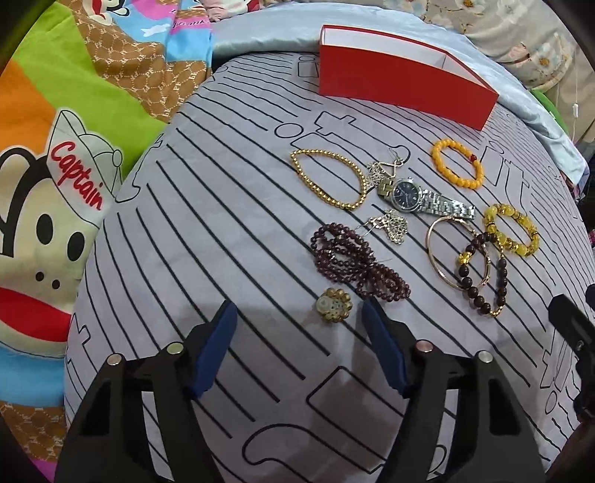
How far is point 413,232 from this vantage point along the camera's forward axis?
14.4 cm

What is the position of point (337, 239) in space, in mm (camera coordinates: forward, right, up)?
(135, 24, 1)

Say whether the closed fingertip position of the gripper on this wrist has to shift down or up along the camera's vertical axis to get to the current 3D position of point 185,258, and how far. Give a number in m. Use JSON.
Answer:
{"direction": "up", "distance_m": 0.024}

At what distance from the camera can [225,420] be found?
0.092 meters

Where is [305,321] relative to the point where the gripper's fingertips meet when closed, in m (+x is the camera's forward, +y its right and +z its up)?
(-0.011, 0.005, -0.009)

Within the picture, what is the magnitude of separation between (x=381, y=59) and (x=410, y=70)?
34 millimetres

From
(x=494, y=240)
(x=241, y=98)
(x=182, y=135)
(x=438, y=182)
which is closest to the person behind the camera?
(x=494, y=240)

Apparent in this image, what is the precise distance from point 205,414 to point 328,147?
0.209 m

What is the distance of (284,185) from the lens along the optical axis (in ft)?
0.525

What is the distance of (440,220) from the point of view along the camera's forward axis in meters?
0.146

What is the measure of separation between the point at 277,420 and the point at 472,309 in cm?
13.9

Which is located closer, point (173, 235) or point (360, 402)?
point (360, 402)

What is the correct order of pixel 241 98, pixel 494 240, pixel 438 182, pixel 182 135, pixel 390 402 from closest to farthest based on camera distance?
pixel 390 402 → pixel 494 240 → pixel 438 182 → pixel 182 135 → pixel 241 98

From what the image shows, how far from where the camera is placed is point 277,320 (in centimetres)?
12.0

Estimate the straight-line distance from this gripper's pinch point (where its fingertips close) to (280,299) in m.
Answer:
0.010

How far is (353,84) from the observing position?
8.12 inches

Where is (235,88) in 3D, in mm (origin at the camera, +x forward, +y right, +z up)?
(239, -80, 196)

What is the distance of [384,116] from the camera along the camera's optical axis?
204mm

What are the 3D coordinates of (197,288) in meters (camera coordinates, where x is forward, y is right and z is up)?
(0.127, -0.061, -0.029)

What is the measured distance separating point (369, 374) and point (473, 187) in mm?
179

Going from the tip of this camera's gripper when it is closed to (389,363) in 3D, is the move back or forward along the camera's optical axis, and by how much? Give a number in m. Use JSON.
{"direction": "back", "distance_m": 0.055}

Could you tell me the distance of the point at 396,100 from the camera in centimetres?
21.2

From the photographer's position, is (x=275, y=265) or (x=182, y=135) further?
(x=182, y=135)

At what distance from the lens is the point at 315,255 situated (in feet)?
0.446

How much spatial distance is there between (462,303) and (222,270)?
15.8cm

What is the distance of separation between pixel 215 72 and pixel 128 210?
28.3cm

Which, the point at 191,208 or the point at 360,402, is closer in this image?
the point at 360,402
